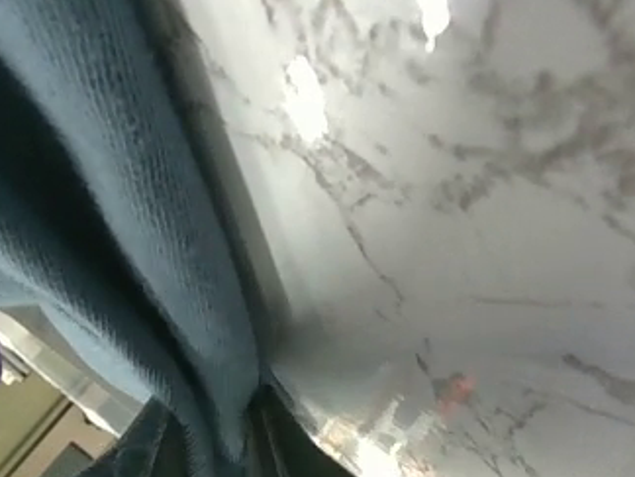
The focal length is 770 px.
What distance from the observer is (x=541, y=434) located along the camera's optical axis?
0.09m

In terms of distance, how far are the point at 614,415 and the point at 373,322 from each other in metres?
0.03

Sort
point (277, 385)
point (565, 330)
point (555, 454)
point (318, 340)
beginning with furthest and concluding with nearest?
point (277, 385), point (318, 340), point (555, 454), point (565, 330)

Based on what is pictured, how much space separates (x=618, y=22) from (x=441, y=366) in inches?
2.21

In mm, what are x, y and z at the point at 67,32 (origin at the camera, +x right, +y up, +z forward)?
(-22, 18, 67)

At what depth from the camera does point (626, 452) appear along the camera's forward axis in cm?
7.8

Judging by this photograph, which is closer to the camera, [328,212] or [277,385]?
[328,212]

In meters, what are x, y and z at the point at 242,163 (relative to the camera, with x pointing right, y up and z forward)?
(-0.008, 0.008, 0.083)

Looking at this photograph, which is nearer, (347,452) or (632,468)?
(632,468)

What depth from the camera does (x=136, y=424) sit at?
0.11m

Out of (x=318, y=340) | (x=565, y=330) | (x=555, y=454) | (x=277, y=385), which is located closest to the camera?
(x=565, y=330)

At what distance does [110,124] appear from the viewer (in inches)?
2.96

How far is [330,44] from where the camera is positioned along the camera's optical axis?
57mm

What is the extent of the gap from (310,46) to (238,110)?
17mm

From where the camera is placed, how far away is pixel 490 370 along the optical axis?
0.08 meters

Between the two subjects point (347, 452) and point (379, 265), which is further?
point (347, 452)

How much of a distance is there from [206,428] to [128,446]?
0.83 inches

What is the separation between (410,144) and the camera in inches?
2.39

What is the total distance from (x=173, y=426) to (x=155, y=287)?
0.096ft

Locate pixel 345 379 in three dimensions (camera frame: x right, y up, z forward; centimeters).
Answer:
(0.4, -2.2, 12.1)

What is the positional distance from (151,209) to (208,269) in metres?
0.01

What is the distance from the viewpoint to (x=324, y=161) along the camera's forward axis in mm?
71

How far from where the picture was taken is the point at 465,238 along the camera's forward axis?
0.218ft
